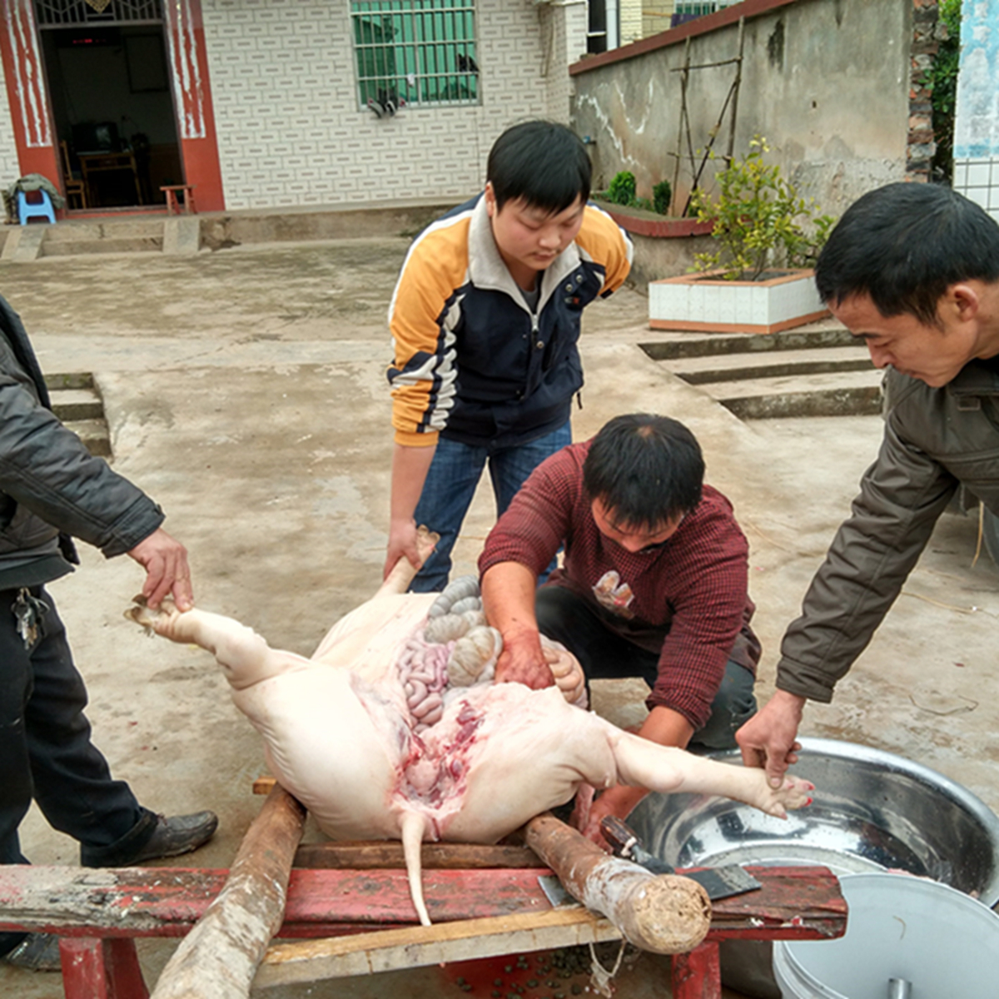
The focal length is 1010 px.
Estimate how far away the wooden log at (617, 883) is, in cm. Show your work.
Edges: (523, 836), (709, 924)
Actual span ≈ 28.5 cm
Span in pixels = sqrt((709 - 523)^2 + (924 - 836)^2) = 206 px
Depth = focal length * actual span / span in pixels = 1010 * 28.5 / 206 = 139.7 cm
